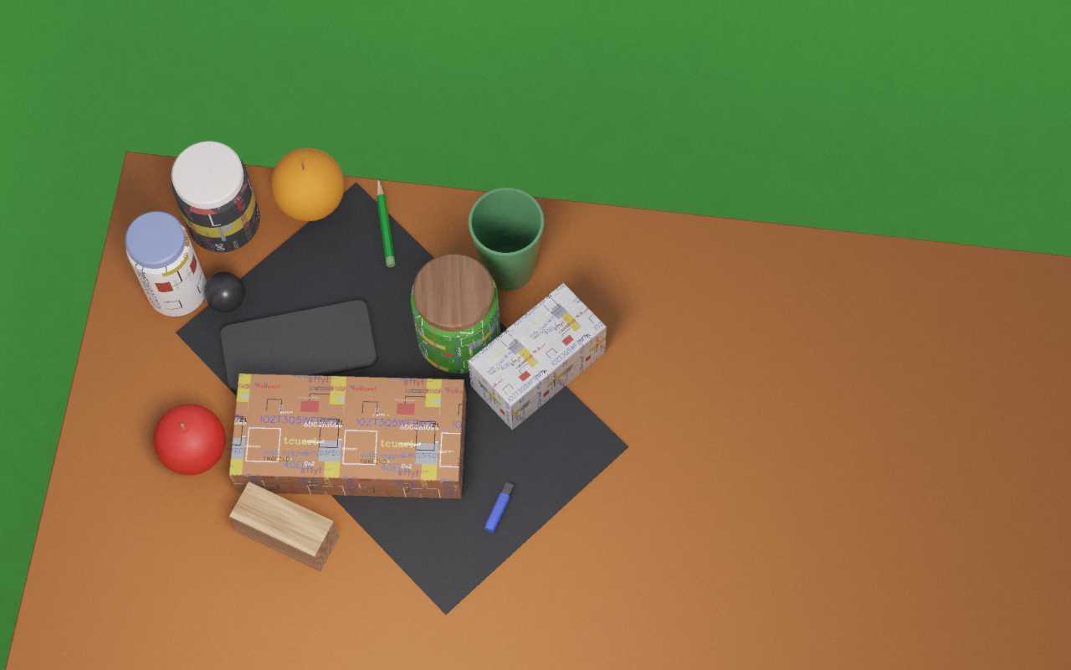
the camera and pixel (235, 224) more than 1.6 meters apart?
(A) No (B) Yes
(B) Yes
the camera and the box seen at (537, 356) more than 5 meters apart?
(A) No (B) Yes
(A) No
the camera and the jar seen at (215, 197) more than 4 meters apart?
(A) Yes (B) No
(B) No
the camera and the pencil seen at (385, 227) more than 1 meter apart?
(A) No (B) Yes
(B) Yes
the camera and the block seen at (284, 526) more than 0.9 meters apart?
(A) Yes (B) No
(A) Yes
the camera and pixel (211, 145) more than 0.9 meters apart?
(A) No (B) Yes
(B) Yes
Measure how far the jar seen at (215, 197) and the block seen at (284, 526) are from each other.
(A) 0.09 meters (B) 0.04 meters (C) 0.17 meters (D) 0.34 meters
(D) 0.34 meters
